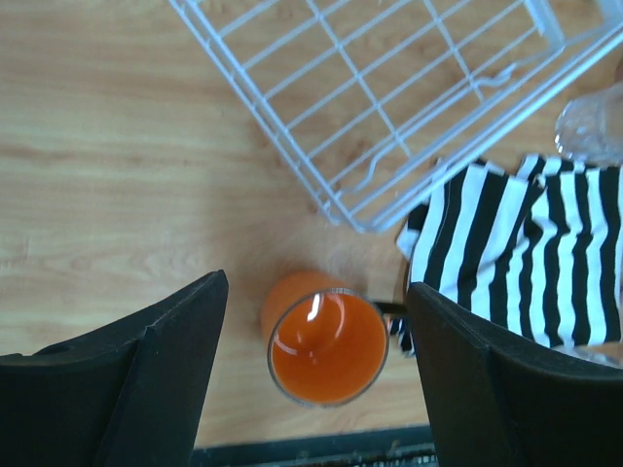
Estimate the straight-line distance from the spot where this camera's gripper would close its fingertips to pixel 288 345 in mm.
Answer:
214

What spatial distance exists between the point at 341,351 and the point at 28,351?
0.826ft

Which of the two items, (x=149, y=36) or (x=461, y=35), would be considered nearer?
(x=149, y=36)

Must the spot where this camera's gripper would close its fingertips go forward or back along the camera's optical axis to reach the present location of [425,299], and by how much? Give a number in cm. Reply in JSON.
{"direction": "back", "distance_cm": 2.6}

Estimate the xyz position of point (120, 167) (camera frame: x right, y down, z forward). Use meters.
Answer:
(-0.157, -0.055, 0.300)

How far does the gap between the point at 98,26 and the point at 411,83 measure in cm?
26.5

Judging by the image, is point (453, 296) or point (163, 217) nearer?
point (163, 217)

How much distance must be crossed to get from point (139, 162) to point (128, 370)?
266 millimetres

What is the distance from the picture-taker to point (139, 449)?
3.20 inches

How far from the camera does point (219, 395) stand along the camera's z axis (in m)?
0.34

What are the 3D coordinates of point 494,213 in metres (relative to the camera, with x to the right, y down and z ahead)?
(0.170, -0.022, 0.362)

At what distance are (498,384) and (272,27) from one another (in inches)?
12.93

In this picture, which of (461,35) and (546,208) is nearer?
(461,35)

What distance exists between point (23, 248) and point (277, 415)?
0.26 metres

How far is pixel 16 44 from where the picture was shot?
0.27 m

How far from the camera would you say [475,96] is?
1.227 feet

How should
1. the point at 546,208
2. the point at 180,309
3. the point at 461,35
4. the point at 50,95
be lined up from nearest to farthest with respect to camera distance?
the point at 180,309, the point at 50,95, the point at 461,35, the point at 546,208

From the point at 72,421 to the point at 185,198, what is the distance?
0.27 metres

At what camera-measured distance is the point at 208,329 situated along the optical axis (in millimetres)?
127

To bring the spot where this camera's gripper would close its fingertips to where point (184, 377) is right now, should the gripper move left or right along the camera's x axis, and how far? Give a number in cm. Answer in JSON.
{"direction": "left", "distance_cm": 3.7}

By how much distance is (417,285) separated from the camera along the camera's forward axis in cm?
13.9

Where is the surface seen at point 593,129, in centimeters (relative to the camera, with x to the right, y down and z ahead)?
(27.2, -10.6, 37.0)

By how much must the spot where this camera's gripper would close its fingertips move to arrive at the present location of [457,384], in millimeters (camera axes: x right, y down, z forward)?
(36, 18, -55)

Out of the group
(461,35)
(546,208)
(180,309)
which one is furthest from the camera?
(546,208)

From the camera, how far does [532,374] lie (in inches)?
2.44

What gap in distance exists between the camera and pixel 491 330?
0.09 meters

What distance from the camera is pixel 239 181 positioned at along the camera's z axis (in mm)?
325
